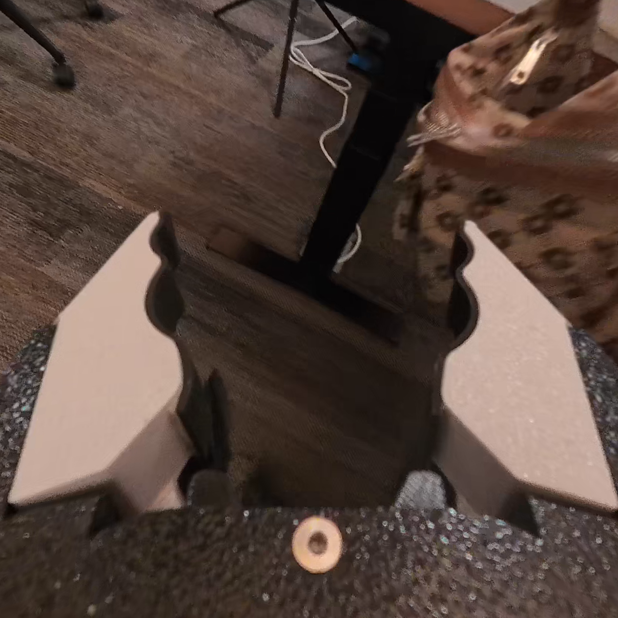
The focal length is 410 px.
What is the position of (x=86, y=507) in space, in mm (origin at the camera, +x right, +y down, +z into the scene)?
(-30, 27, 61)

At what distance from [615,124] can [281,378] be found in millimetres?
881

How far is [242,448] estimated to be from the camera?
912 millimetres

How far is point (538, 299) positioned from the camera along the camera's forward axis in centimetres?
9.5

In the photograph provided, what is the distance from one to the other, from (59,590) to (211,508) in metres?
0.018

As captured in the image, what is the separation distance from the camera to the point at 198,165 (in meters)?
1.201

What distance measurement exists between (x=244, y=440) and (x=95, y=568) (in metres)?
0.907

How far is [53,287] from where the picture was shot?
958 millimetres

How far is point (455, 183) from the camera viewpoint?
21.4cm

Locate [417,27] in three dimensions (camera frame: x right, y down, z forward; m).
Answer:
(0.120, -0.308, 0.414)

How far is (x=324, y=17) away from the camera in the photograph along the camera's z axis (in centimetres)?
168.7

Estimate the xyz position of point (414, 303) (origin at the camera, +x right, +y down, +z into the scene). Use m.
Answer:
(0.300, -0.022, 1.161)

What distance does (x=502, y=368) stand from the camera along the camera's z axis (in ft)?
0.261

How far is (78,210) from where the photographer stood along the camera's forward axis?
1051 mm

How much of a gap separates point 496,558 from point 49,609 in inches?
1.97

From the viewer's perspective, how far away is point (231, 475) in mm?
885

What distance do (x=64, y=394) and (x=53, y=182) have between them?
48.60 inches
